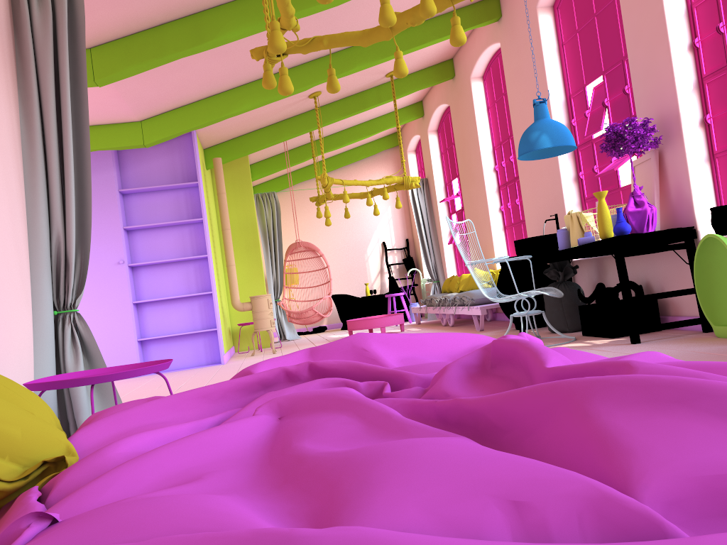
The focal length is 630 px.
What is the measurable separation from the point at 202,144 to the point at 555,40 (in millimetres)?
4911

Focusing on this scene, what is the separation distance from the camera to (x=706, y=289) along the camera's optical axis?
4.57 m

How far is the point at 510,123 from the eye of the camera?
28.0 feet

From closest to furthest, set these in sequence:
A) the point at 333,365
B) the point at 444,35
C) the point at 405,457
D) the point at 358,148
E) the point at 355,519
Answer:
the point at 355,519 < the point at 405,457 < the point at 333,365 < the point at 444,35 < the point at 358,148

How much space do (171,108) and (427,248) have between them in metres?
6.05

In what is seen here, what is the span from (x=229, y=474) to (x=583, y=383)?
575 millimetres

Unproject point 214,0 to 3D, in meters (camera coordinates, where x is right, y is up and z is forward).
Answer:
(-1.24, 2.31, 5.21)

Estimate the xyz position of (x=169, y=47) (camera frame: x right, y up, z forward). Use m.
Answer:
(-1.62, 1.94, 5.24)

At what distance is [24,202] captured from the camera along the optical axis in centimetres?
331

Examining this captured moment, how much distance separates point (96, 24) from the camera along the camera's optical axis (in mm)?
4856

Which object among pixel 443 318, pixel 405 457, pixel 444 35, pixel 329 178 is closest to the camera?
pixel 405 457

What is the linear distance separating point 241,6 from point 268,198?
6.44 meters

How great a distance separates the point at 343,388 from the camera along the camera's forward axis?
51.2 inches

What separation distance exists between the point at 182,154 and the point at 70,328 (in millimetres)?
5276

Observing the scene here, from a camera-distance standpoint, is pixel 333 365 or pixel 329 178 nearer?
pixel 333 365

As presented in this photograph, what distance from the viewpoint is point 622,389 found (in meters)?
0.89

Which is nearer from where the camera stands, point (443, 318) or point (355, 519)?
point (355, 519)

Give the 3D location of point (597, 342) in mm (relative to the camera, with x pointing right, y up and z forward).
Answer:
(1890, -506, 5086)

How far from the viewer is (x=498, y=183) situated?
30.2ft

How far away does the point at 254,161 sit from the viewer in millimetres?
11217

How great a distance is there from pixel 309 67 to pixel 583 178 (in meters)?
3.40

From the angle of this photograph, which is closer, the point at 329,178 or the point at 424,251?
the point at 329,178

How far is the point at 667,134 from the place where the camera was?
5.04m
